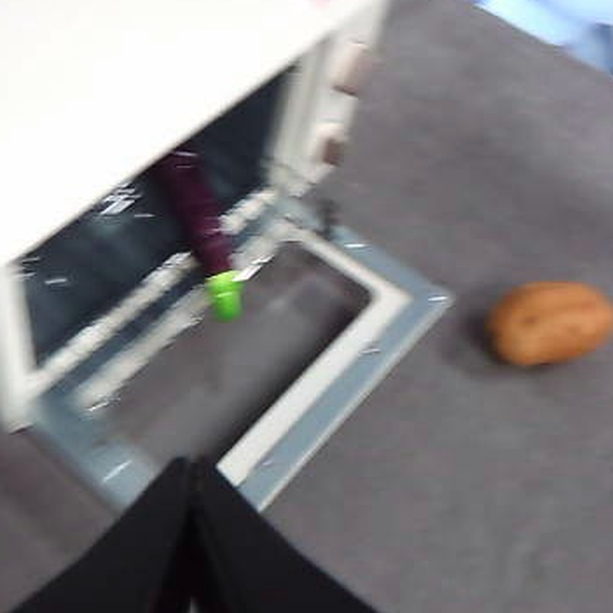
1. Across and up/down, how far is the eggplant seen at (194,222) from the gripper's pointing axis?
right: 0.2cm, down: 5.3cm
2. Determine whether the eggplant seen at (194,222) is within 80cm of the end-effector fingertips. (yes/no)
yes
